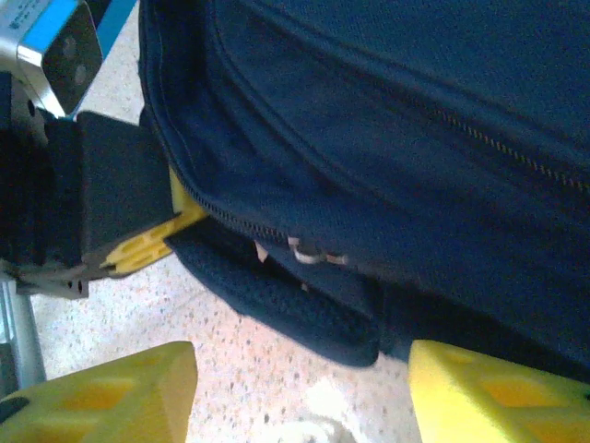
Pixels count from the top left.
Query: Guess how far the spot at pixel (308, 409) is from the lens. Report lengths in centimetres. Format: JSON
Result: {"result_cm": 16.8}
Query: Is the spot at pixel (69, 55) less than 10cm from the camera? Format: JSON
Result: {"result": false}
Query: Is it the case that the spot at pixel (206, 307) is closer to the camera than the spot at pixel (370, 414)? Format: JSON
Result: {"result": false}
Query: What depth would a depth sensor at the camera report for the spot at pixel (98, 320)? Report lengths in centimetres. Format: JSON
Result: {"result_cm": 28.7}
